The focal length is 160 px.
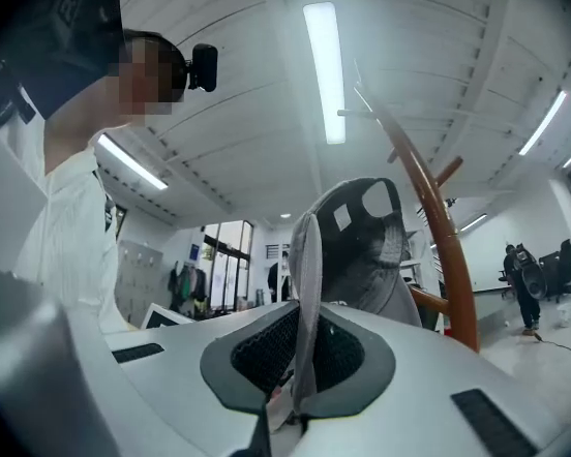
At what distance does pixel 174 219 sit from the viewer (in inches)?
148.41

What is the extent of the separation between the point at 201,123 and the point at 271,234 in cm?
471.3

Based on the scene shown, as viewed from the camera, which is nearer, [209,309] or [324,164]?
[324,164]

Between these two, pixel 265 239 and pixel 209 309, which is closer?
pixel 209 309

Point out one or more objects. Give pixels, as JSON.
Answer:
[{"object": "coat stand", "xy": [436, 220]}, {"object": "cap", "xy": [365, 233]}]

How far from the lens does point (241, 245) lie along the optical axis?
19.311 feet

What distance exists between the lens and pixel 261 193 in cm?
283.7

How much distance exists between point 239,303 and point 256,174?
18.077 ft

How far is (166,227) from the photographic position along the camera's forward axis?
3600 mm

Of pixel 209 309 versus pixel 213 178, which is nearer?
pixel 213 178

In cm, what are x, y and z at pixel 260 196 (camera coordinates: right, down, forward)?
(-48.6, -59.9, 293.3)

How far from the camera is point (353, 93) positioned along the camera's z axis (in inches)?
44.85

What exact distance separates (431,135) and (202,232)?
5.933 meters

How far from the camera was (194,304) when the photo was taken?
13.110 ft

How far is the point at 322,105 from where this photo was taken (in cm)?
102.7

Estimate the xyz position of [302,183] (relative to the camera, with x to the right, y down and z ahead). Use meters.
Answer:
(0.279, -0.754, 2.532)

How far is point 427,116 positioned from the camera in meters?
1.123

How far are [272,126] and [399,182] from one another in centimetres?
233.0
